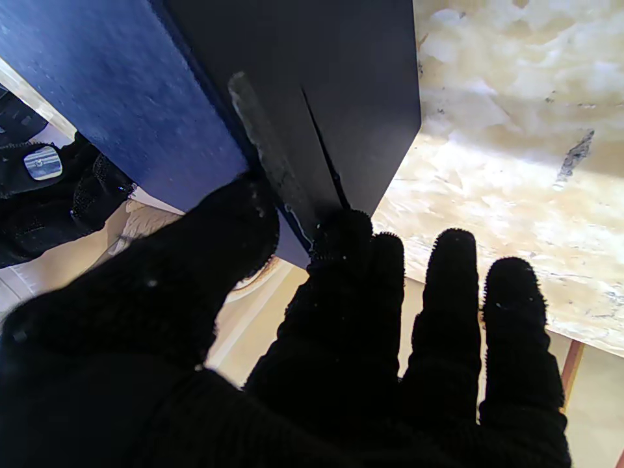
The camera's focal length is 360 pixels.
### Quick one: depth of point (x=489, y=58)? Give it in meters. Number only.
0.143

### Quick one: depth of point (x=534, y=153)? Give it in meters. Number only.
0.168

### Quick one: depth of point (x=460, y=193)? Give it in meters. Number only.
0.225

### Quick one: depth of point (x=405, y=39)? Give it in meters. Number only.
0.147

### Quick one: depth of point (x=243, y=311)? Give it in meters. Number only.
0.472

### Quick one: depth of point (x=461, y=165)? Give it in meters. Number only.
0.203

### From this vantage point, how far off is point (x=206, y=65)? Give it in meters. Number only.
0.084

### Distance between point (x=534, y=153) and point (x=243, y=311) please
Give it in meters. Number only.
0.389

